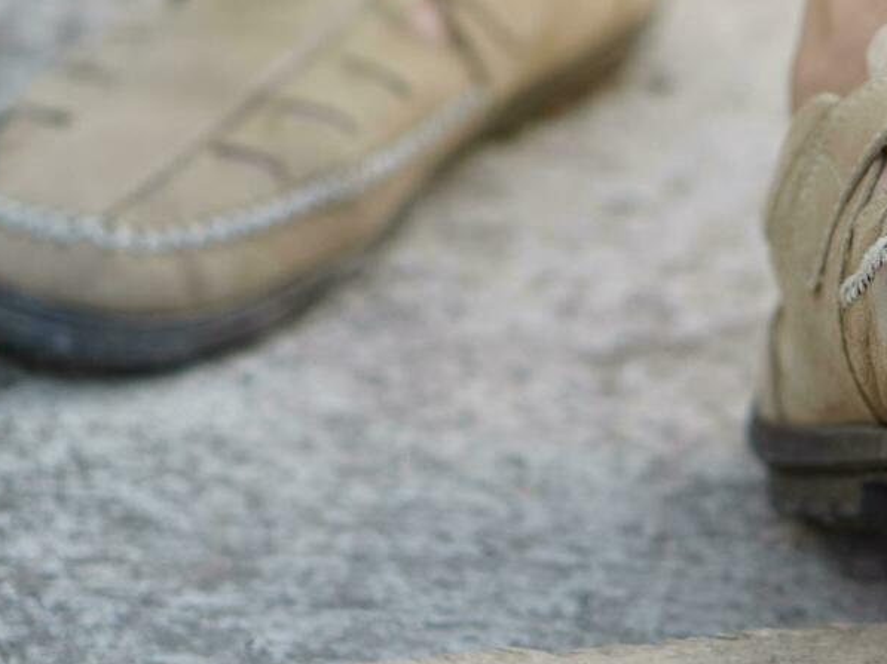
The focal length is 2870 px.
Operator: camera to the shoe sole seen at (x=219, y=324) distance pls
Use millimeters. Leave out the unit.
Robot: 772
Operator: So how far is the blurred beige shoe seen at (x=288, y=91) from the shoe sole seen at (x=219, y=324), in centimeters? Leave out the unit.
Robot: 7.2
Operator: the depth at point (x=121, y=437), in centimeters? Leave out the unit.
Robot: 74.3
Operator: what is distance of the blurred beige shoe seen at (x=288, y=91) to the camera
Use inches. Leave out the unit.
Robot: 31.4
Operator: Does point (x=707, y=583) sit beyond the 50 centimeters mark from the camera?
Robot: yep
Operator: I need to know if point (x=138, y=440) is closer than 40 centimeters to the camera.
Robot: nope
